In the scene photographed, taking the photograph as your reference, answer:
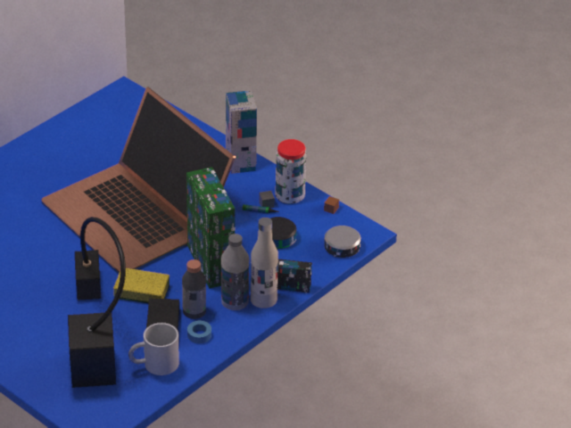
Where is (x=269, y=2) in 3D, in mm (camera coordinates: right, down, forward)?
(-57, -776, 6605)

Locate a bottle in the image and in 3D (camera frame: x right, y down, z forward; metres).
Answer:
(264,267), at (-0.047, 0.120, 4.015)

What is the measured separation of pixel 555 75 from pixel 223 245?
252.9 cm

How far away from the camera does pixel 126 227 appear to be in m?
4.279

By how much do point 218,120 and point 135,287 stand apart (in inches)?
79.33

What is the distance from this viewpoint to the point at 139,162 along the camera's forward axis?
4.415 meters

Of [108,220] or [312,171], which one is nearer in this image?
[108,220]

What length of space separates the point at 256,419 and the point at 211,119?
139.4 cm

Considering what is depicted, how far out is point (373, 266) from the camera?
5.492 meters

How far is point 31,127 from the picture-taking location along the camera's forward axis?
15.046 ft

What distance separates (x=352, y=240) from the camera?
4228 mm

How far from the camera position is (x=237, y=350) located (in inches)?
156.94

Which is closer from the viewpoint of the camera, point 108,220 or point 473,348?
point 108,220

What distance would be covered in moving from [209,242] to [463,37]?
2.630 meters

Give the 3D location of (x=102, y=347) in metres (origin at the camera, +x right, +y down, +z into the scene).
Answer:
(-0.388, 0.282, 3.818)

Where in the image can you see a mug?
[159,349]

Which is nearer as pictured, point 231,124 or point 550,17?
point 231,124

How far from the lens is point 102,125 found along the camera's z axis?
4.608 m

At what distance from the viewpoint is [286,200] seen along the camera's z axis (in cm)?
436.8
